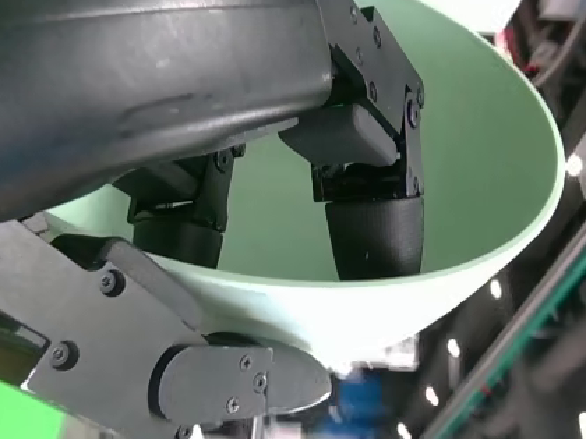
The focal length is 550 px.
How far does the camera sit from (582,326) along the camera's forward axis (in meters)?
4.087

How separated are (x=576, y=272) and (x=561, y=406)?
1233 mm

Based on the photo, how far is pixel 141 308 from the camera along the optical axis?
0.307 feet

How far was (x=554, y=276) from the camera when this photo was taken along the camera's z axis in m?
4.067

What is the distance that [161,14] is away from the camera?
0.067m

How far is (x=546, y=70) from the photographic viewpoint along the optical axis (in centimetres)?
445.1

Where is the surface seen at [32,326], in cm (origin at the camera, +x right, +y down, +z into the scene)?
(-3.6, 1.5, 7.8)

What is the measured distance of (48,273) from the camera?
79mm

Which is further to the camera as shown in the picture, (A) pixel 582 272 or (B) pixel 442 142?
(A) pixel 582 272

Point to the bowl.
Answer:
(475, 181)

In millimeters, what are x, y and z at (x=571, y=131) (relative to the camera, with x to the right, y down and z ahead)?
(2191, -697, 4149)

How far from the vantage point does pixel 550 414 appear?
4.430 m

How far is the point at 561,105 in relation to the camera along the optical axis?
14.106 feet

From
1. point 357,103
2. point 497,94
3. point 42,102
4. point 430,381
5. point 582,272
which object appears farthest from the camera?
point 430,381

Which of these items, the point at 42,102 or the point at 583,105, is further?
the point at 583,105

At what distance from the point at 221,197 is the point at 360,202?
1.48 inches

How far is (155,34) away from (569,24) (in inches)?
192.28
